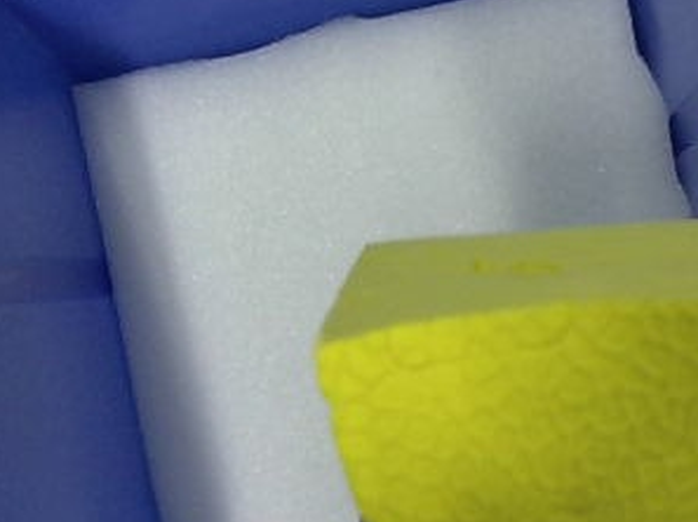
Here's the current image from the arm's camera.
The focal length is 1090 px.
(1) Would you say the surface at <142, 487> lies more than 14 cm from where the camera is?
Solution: yes
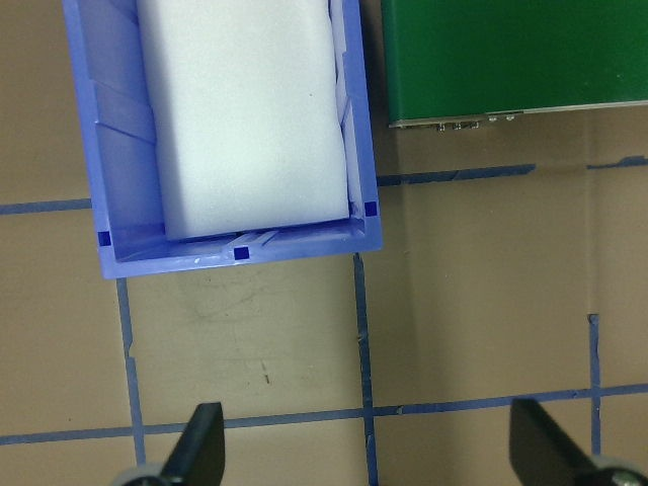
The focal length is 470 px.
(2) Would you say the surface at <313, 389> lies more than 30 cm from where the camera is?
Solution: yes
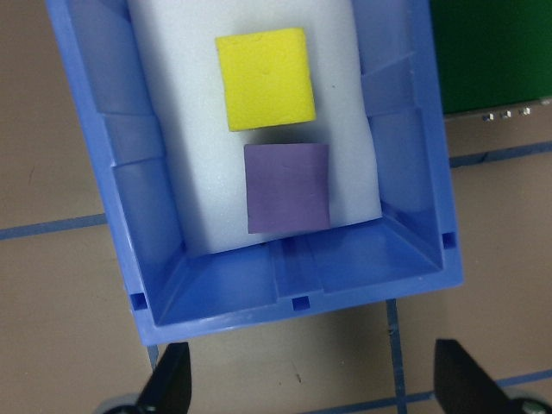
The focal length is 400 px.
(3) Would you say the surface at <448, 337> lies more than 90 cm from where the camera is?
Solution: no
